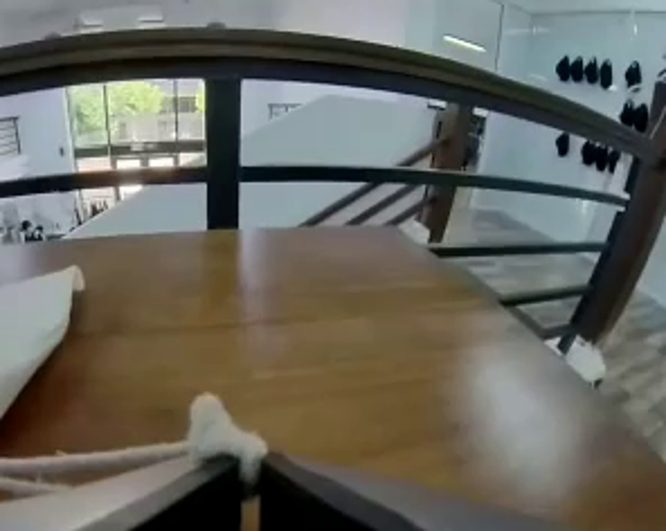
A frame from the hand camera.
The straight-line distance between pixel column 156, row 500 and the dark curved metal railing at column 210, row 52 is fifty-six centimetres.
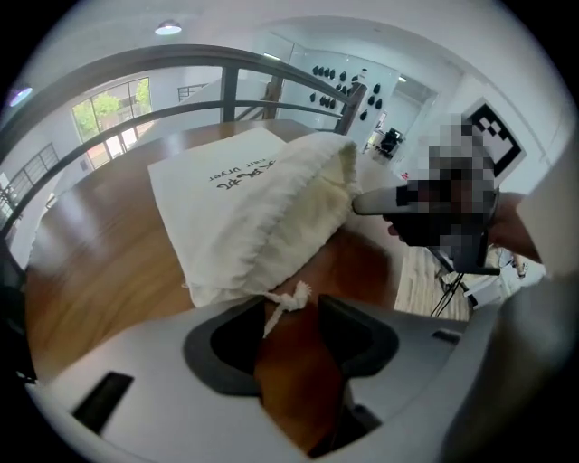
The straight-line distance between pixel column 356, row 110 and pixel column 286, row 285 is two hundred ten centimetres.
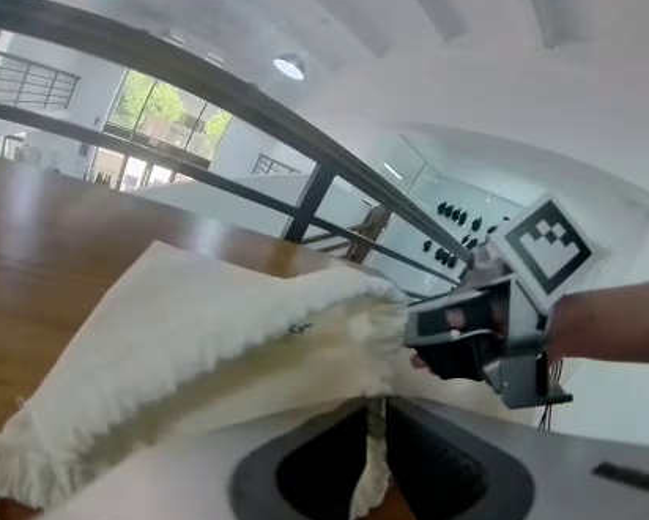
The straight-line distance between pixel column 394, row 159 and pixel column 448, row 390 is four hundred fifteen centimetres.
